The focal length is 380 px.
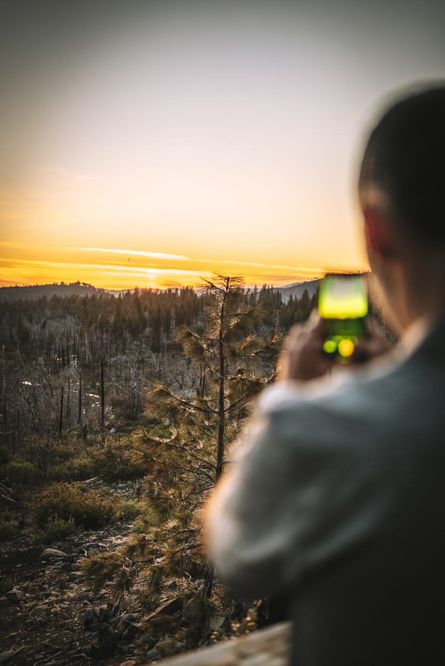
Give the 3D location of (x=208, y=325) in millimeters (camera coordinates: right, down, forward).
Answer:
(-278, -160, 7816)

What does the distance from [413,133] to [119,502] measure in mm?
20289

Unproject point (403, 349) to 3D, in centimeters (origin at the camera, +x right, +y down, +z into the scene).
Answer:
(31, 3, 65)

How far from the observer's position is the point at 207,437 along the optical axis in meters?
8.52

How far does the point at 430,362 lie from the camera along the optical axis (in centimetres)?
53

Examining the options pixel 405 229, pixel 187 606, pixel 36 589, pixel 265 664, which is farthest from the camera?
pixel 36 589

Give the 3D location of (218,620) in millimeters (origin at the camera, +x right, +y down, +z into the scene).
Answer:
(-73, 5518, 7312)

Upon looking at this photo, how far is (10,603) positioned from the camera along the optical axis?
37.4 feet

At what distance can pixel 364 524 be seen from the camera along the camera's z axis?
52 cm

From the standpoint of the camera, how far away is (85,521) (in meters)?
16.5

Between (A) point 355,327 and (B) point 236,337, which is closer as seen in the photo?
(A) point 355,327

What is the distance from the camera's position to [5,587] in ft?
39.5

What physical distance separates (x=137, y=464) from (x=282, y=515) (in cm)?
736

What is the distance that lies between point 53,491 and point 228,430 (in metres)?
14.3

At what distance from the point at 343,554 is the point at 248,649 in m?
0.97

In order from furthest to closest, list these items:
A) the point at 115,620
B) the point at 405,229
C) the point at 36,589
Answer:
the point at 36,589
the point at 115,620
the point at 405,229

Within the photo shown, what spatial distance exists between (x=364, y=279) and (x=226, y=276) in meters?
6.66

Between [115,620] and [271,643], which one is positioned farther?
[115,620]

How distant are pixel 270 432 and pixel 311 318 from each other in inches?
13.9

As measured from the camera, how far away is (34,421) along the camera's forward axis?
3553 centimetres

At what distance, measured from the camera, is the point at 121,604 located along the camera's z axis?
10.7 meters

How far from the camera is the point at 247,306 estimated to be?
7.92 m

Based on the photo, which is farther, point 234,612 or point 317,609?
point 234,612
